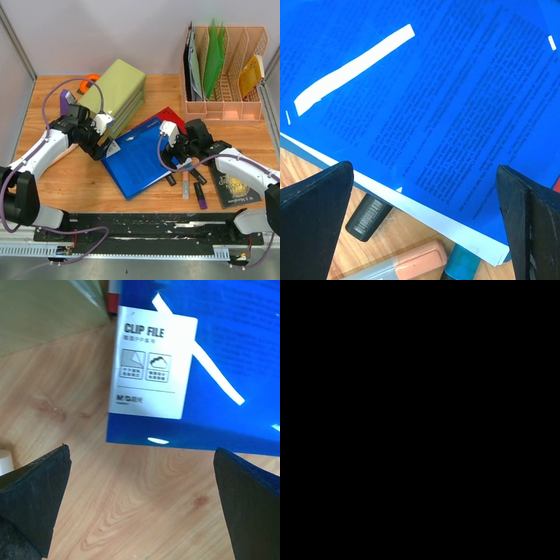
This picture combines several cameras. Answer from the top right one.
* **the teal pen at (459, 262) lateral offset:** 1.2 inches right
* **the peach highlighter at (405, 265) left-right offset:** 0.7 inches left
